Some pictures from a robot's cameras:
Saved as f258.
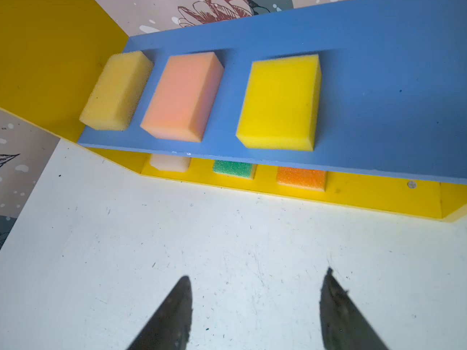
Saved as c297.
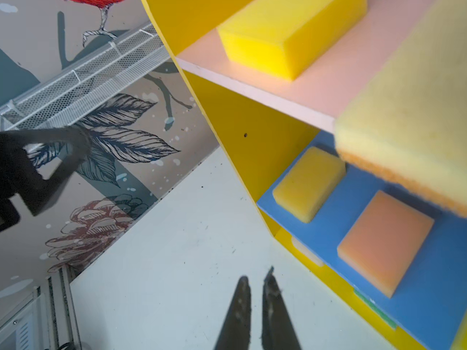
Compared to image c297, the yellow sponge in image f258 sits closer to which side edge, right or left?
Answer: left
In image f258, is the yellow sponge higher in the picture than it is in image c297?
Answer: yes
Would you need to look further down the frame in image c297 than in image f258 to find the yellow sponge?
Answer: yes
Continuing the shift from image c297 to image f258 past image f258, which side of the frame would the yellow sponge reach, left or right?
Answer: left
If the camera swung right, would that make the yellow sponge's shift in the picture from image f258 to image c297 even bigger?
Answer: no
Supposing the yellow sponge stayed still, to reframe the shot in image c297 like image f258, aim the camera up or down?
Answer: down
